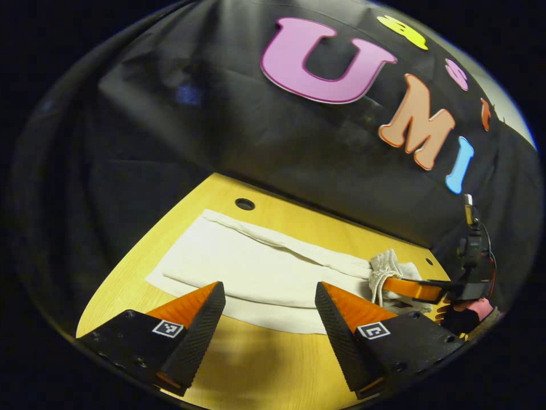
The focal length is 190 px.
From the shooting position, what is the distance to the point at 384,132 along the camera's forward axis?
1.296 feet

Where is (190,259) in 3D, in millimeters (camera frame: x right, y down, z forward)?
(-133, 100, 260)

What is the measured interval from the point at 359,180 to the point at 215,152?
1.426 ft

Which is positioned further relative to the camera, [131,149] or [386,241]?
[386,241]

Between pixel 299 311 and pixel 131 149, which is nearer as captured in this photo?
pixel 299 311

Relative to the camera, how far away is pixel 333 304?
0.337ft

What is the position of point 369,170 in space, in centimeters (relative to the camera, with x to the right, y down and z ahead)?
(28.7, -11.7, 47.7)

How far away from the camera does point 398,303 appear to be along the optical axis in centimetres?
24.5

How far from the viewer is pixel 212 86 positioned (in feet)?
1.116

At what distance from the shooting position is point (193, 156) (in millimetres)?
479

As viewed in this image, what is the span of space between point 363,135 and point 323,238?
33.2 cm

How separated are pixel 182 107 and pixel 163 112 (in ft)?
0.186

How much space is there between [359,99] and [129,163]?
64.8 centimetres

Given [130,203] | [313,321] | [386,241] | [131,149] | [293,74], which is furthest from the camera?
[386,241]

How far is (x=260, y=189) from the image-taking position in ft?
1.957

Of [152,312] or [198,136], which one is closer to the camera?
[152,312]

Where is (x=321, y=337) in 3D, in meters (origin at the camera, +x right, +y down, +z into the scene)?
(0.073, 0.226, 0.196)

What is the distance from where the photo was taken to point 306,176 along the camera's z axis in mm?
513

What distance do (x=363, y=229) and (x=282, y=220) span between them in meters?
0.318

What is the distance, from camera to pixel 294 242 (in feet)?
1.239

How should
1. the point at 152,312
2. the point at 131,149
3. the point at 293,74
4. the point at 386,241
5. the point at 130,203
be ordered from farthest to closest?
the point at 386,241 > the point at 130,203 > the point at 131,149 > the point at 293,74 > the point at 152,312

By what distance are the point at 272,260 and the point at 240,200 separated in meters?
0.232

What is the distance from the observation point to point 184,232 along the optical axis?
12.23 inches
